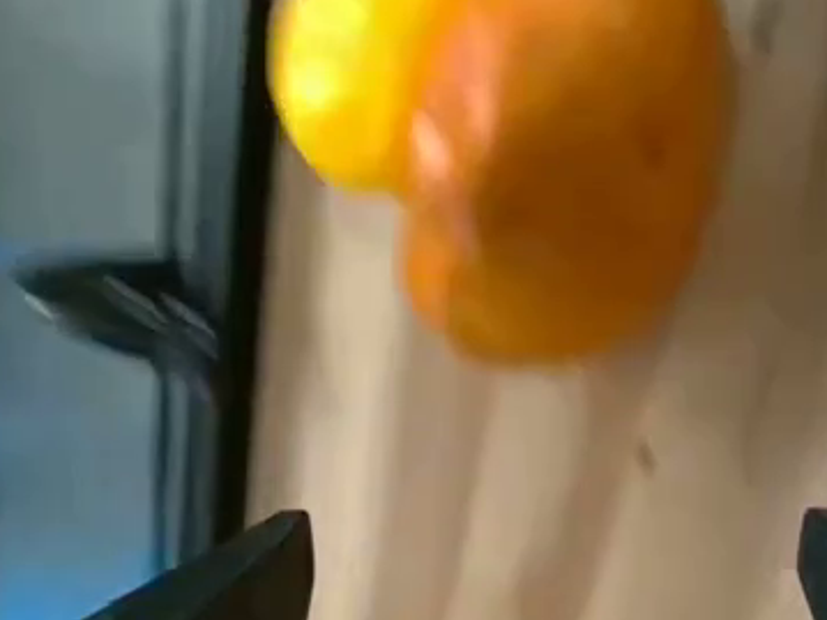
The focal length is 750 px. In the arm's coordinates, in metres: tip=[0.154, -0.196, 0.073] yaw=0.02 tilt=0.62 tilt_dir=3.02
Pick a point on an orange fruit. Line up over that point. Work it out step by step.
Orange fruit: at (556, 194)
Spot straight below the gripper: (761, 411)
Offset right in the image ≈ -0.024 m
Offset up in the image ≈ 0.049 m
Image right, in the arm's axes = (cos(yaw), sin(yaw)) = (cos(0.02), sin(0.02)) = (1.000, 0.020)
Image up, in the arm's axes = (-sin(yaw), cos(yaw)) = (-0.020, 1.000)
Move = offset right × image right + offset up × image up = -0.024 × (1.000, 0.020) + 0.049 × (-0.020, 1.000) = (-0.025, 0.049) m
New position = tip + move = (0.154, -0.196) + (-0.025, 0.049) = (0.129, -0.147) m
Distance to move = √((-0.025)² + 0.049²) = 0.055 m
Already lined up (within 0.02 m)? 0.055 ≥ 0.02, so no
